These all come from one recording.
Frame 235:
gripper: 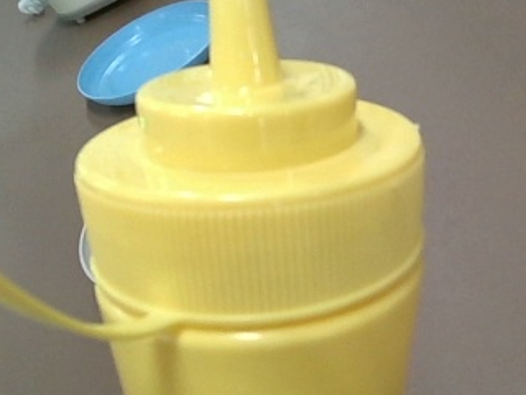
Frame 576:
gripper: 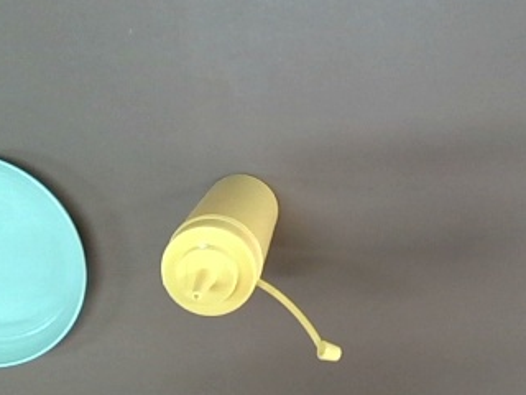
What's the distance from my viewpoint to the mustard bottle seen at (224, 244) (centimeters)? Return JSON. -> {"estimate_cm": 40.2}
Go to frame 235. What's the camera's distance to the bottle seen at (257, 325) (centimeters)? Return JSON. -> {"estimate_cm": 8.3}
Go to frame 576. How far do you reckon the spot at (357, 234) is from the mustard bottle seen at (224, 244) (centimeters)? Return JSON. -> {"estimate_cm": 19.1}
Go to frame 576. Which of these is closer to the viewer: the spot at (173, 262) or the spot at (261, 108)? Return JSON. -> {"estimate": "spot at (173, 262)"}
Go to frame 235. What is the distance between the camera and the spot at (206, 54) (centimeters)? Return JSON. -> {"estimate_cm": 74.4}
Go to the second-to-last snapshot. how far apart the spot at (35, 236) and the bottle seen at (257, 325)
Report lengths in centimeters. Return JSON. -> {"estimate_cm": 61.1}
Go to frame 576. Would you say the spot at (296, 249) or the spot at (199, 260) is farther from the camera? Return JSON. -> {"estimate": "spot at (296, 249)"}
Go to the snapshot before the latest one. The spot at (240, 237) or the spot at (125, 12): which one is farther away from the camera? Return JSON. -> {"estimate": "spot at (125, 12)"}
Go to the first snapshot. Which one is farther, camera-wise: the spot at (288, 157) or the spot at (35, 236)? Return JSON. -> {"estimate": "spot at (35, 236)"}
